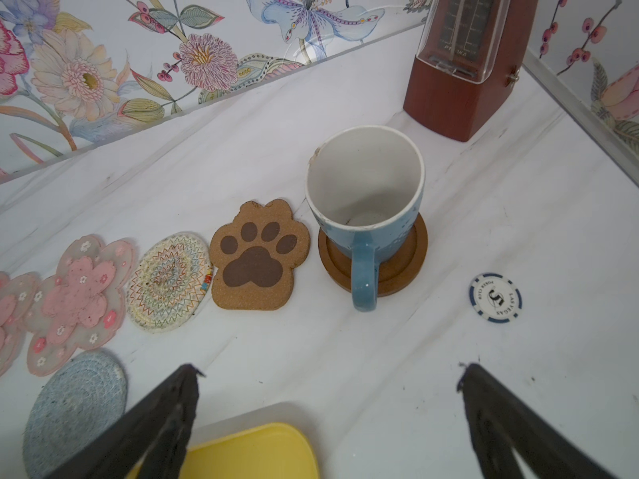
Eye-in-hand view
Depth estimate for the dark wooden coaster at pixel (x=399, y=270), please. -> 9.9 inches
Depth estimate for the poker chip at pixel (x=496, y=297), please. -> 9.1 inches
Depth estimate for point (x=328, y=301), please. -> 10.5 inches
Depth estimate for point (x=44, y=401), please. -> 11.3 inches
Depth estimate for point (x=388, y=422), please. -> 8.6 inches
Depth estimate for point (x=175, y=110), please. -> 18.8 inches
